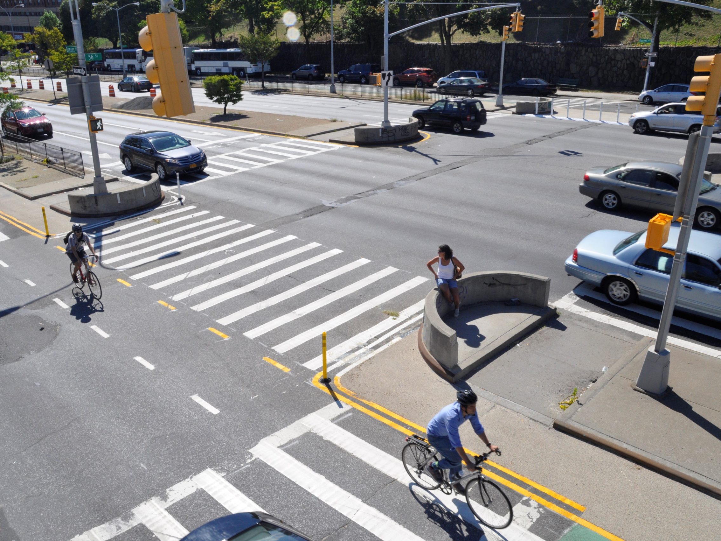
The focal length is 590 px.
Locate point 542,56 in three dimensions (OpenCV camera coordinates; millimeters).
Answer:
(17199, -20307, 56077)

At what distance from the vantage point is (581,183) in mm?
20805

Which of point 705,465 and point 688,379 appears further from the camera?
point 688,379

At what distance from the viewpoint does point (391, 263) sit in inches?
606

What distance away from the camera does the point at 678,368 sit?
1030 centimetres

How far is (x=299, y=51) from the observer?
253 ft

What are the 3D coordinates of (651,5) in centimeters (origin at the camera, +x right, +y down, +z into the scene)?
(2190, -1992, 4469)

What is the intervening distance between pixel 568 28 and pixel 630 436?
60562 mm

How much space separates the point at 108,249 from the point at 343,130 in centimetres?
1886

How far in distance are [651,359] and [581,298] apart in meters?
4.04

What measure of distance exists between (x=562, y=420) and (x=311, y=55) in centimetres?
7360

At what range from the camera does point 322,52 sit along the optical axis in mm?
74118

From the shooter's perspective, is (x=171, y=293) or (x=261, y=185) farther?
(x=261, y=185)

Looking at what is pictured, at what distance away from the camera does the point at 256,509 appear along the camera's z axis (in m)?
7.42

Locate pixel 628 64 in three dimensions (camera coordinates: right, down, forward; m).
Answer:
(23.26, -17.89, 51.43)

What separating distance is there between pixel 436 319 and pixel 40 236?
14170 millimetres

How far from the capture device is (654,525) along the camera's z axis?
7111 mm

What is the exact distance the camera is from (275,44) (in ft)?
200

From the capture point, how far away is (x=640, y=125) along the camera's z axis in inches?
1204

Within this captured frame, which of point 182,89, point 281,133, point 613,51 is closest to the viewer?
point 182,89

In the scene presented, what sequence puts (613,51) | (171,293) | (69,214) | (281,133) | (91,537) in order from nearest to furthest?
(91,537), (171,293), (69,214), (281,133), (613,51)

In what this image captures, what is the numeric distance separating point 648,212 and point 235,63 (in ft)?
202

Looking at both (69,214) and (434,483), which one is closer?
(434,483)
